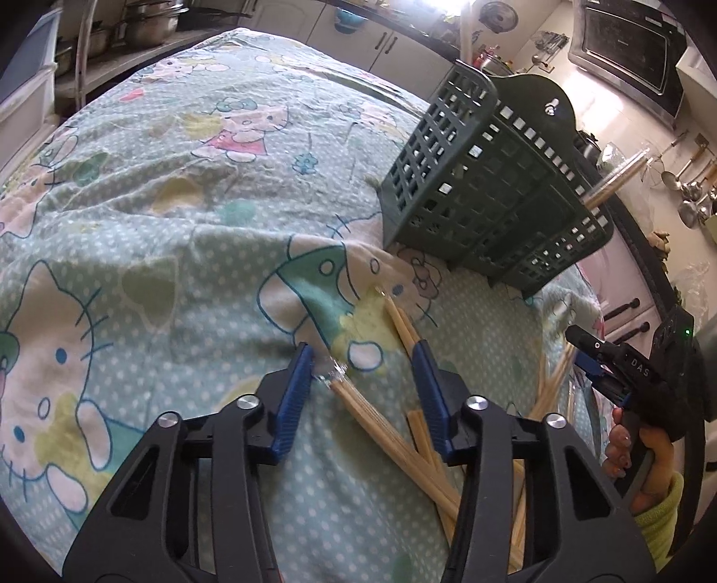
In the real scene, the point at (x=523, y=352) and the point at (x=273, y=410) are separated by 19.7 cm, point to point.
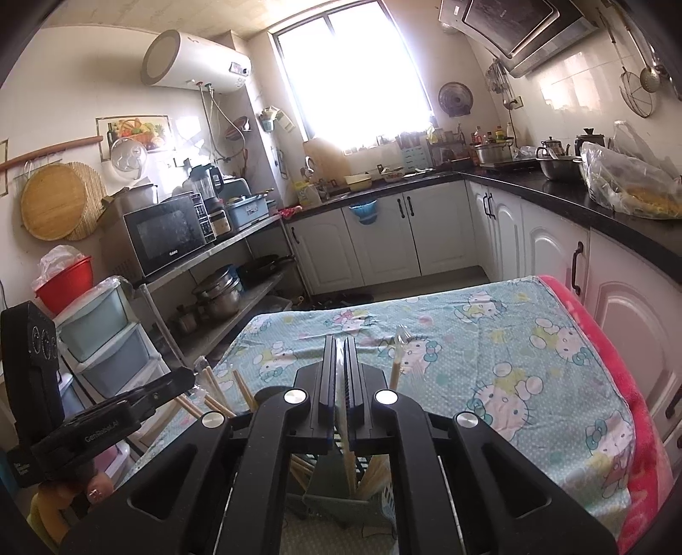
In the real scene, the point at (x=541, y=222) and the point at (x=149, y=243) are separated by 134.0 cm, point to point.
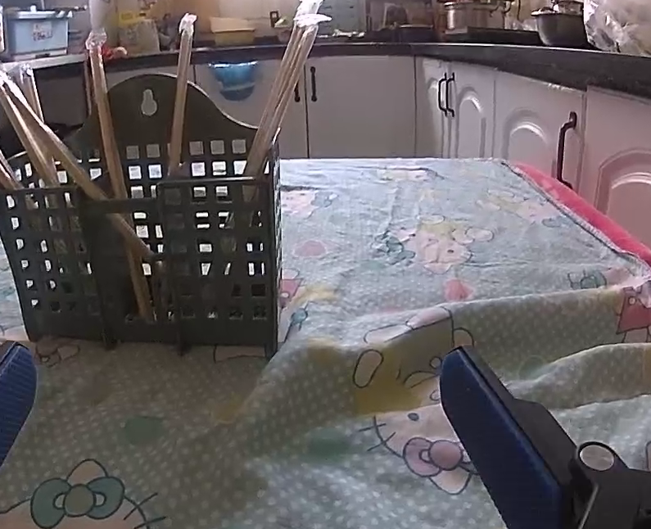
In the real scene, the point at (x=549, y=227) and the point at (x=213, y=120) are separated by 34.7 cm, point to point.
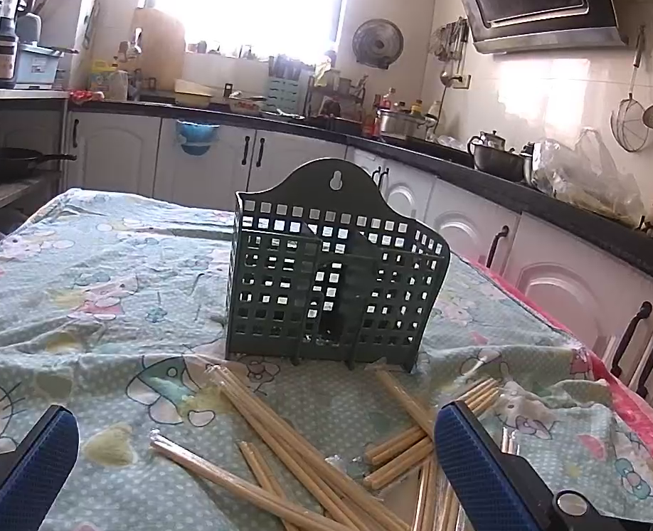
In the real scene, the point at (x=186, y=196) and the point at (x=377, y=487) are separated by 178.3 cm, point to point.
